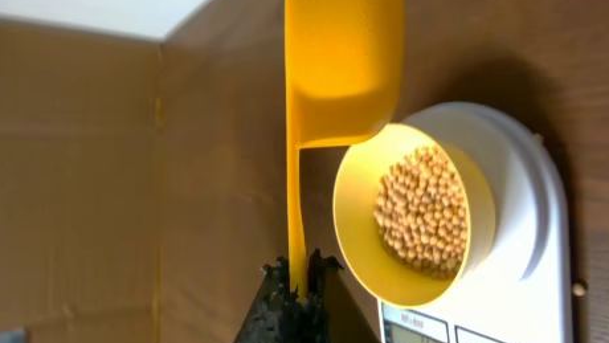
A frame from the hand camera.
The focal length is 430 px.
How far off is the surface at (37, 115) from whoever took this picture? approx. 33.1 inches
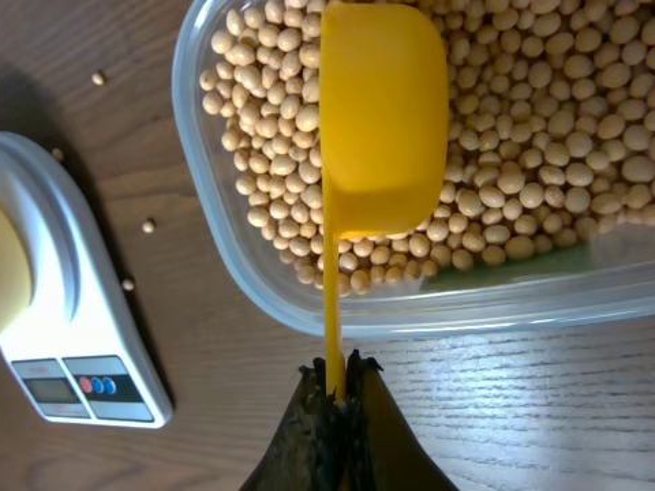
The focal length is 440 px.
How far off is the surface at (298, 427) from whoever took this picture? approx. 2.7 inches
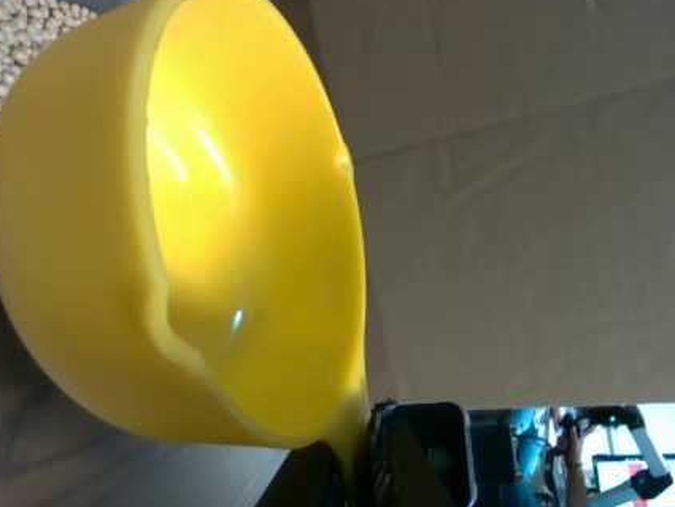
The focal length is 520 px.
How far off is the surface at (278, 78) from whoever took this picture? approx. 5.8 inches
